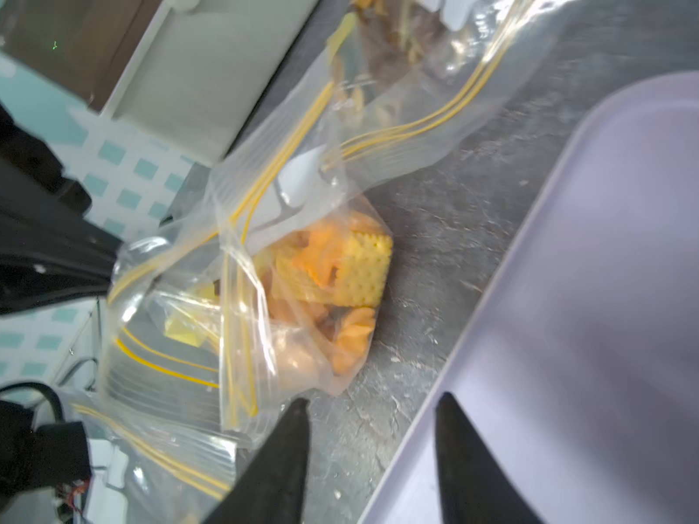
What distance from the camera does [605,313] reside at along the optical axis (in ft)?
0.41

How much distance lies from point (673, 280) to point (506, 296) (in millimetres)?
65

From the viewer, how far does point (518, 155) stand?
171 mm

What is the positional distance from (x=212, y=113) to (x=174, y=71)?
5.8 centimetres

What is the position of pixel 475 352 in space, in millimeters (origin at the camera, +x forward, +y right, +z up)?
(156, 69, -46)

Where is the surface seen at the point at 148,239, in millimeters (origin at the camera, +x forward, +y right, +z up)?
(136, -88, 9)

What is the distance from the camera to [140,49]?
0.32 m

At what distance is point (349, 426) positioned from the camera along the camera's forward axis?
194 mm

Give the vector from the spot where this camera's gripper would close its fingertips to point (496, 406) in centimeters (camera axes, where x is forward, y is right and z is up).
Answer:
(4.7, 6.7, -1.9)

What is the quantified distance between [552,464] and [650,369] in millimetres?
55

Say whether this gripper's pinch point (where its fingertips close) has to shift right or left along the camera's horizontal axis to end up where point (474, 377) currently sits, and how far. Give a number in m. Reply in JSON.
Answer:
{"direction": "right", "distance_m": 0.059}

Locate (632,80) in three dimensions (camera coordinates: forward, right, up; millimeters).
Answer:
(142, 150, 89)

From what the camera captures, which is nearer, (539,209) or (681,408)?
(681,408)

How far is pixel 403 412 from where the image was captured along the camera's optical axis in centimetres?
17.4

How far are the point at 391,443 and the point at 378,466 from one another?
0.01 m

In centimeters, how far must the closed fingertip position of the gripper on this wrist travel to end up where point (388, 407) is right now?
9.3

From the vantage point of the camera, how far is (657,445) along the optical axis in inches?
4.20

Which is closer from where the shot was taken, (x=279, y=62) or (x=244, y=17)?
(x=244, y=17)

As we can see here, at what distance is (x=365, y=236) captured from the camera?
0.564 feet

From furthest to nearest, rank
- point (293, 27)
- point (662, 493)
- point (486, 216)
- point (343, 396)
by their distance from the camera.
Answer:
point (293, 27), point (343, 396), point (486, 216), point (662, 493)

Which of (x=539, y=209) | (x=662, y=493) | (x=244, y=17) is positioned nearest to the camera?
(x=662, y=493)

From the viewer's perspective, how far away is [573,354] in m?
0.13

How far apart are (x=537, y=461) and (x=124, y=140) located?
2.160ft

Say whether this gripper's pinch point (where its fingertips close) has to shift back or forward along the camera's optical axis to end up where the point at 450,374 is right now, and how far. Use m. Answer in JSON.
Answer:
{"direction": "forward", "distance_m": 0.065}

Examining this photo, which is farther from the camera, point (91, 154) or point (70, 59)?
point (91, 154)

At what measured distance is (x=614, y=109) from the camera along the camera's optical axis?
0.461 ft

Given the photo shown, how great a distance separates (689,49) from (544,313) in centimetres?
14.2
